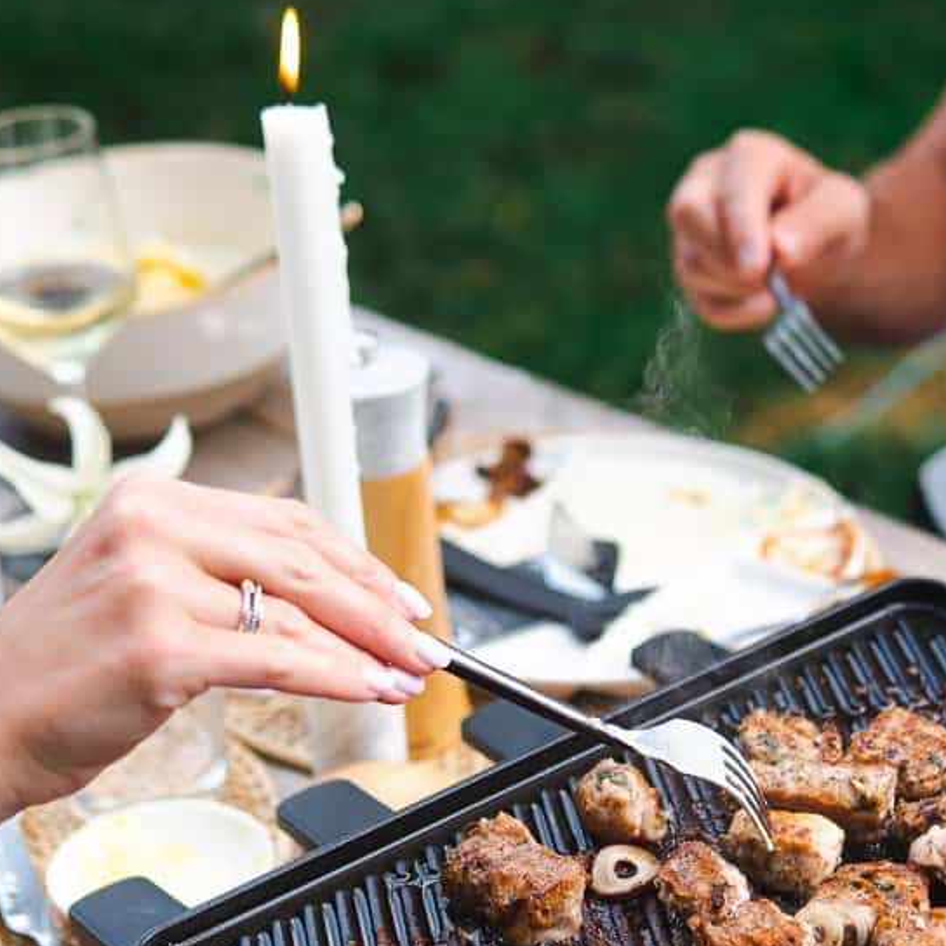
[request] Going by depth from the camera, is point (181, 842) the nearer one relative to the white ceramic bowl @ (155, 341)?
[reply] Yes
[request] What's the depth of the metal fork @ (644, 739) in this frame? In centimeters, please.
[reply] 96.5 centimeters
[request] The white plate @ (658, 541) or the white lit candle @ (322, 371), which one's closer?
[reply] The white lit candle
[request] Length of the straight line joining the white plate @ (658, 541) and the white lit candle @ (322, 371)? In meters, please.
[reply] 0.265 meters
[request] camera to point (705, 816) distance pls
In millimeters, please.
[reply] 976 millimeters
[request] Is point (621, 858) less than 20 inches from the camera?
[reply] No
